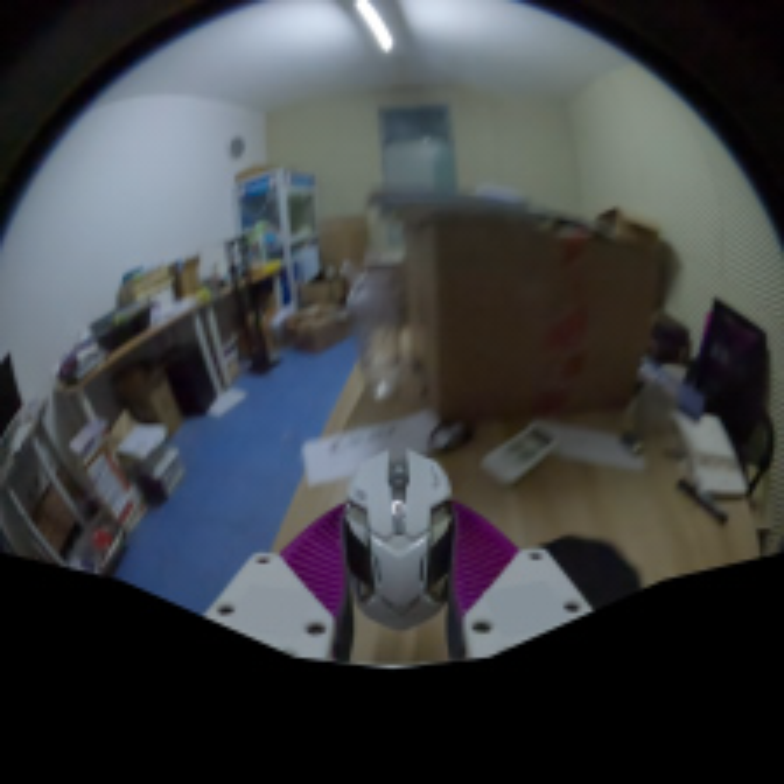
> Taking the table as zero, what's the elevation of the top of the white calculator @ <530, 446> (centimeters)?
1.9 cm
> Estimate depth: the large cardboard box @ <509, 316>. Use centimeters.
39.1 cm
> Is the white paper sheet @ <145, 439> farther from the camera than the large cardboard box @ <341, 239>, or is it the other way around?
The large cardboard box
